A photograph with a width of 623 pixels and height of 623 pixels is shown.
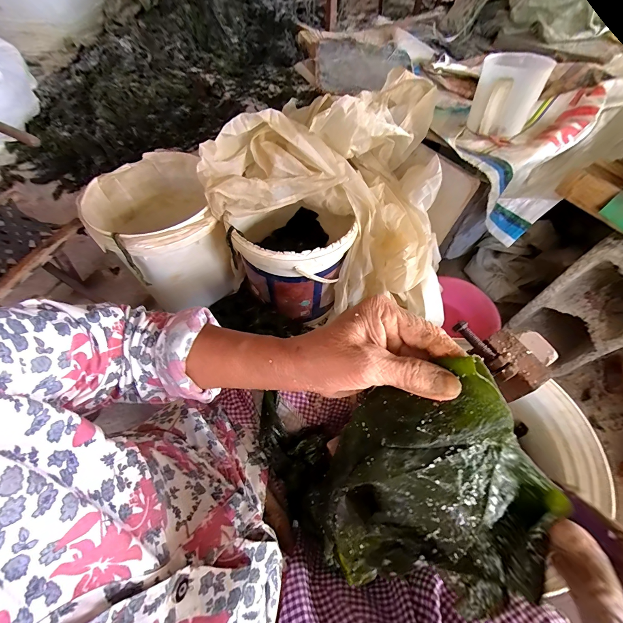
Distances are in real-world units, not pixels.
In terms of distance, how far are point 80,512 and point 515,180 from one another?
0.897 m

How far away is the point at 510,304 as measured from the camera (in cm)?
94.2

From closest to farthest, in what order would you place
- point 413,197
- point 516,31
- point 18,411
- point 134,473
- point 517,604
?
point 18,411 → point 134,473 → point 517,604 → point 413,197 → point 516,31

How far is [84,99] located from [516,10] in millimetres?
1559

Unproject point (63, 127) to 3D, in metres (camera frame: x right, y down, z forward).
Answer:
(-0.944, -0.700, 1.131)

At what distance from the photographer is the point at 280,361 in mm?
208

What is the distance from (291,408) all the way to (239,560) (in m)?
0.178

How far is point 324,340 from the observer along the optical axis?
195mm

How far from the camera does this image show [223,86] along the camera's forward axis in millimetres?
1489

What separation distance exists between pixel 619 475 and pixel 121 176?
4.473ft

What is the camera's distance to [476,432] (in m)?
0.172

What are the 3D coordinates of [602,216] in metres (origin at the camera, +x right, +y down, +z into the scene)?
(0.551, -0.180, 0.561)

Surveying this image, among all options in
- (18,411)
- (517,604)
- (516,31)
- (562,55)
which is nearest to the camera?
(18,411)

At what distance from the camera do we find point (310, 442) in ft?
1.205

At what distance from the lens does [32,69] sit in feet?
4.288

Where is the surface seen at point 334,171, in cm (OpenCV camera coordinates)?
(5.2, -31.3, 66.1)

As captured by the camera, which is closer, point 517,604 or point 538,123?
point 517,604

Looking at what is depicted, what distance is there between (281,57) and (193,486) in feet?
7.597

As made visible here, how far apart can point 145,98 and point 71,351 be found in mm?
1507

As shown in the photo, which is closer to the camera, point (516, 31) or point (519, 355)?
point (519, 355)

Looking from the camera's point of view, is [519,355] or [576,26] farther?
[576,26]

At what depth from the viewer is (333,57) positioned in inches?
33.79

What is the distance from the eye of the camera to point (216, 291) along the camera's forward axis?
0.866m
